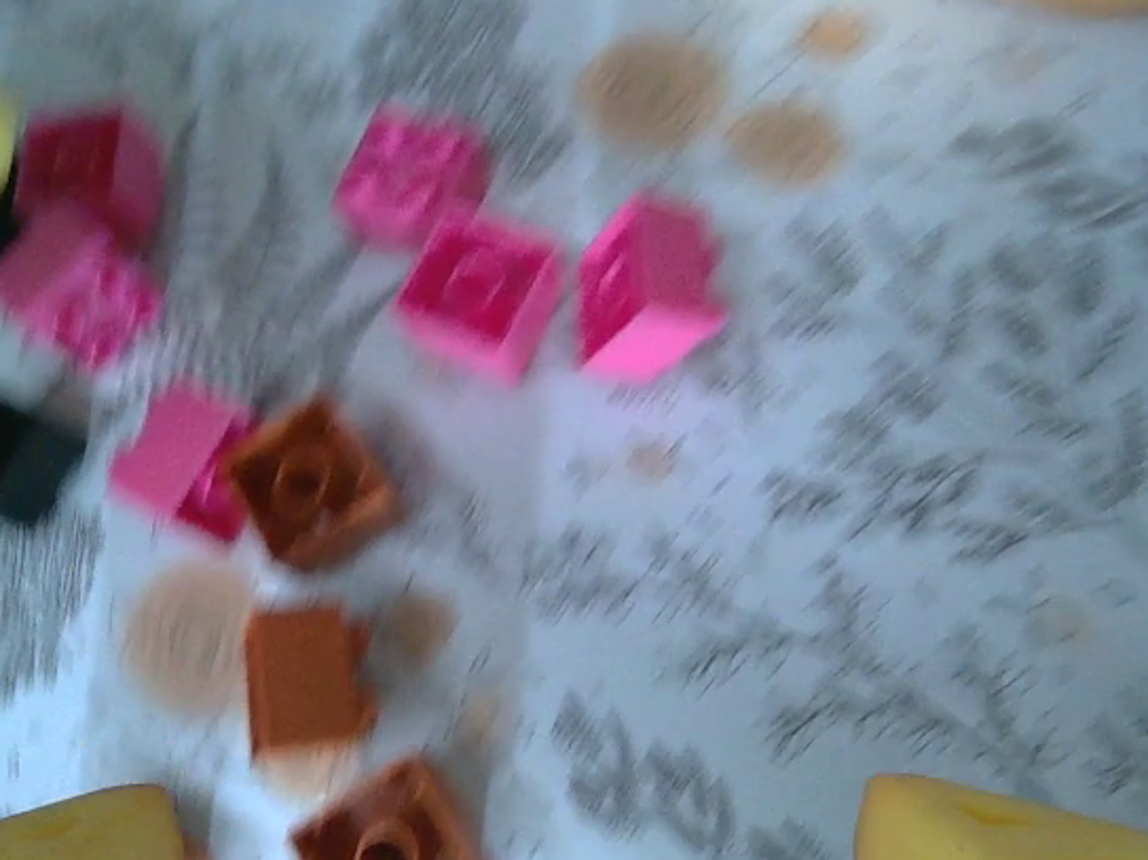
Estimate the distance that separates the pink lego @ (415, 170) and the brown-orange lego @ (318, 495). (Unit: inches)
3.5 inches
How wide is the brown-orange lego @ (318, 495) from the gripper's point of view, in inches?
1.3 inches
Could a parallel gripper set to 0.7 inches close around the pink lego @ (415, 170)? Return a boolean.
False
what depth is the pink lego @ (415, 170) at
(Unit: inches)
8.4 inches
What's the distance from my viewpoint to the brown-orange lego @ (318, 495), in inches?
7.6 inches
